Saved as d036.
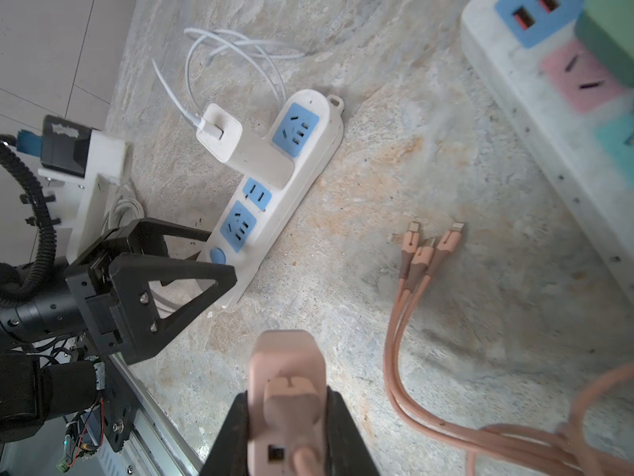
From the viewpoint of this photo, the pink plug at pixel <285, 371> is 8.3 cm away.
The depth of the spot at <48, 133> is 15.2 cm.
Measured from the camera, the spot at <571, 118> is 14.3 cm away.
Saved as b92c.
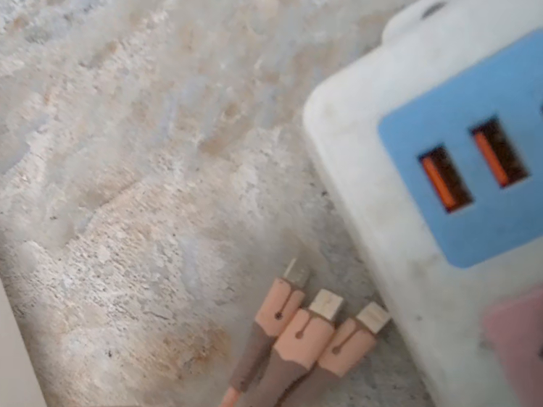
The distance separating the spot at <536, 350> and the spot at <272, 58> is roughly 9.6 cm.
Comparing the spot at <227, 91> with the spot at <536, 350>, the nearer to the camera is the spot at <536, 350>.
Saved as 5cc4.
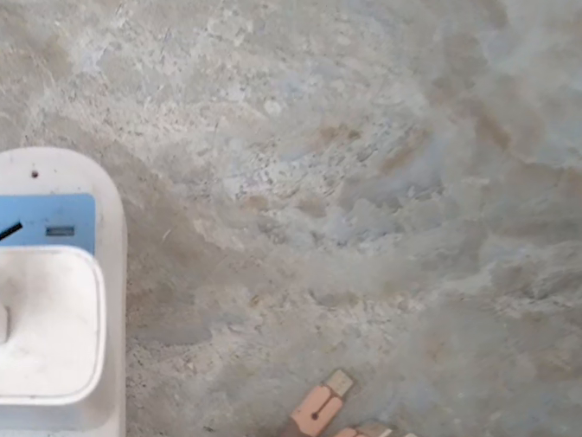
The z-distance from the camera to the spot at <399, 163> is 22.3 cm.
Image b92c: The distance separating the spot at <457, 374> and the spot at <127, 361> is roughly 9.2 cm.
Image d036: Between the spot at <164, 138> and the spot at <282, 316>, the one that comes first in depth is the spot at <282, 316>.
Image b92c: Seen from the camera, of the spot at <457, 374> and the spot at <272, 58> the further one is the spot at <272, 58>.
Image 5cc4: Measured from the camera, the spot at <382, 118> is 22.8 cm away.
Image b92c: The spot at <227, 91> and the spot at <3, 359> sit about 10.7 cm from each other.
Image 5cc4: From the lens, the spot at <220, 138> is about 21.3 cm away.
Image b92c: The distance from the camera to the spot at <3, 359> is 13.8 cm.
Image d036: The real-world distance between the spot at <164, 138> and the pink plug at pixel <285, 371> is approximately 39.9 cm.
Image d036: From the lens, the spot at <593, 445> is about 13.9 cm away.
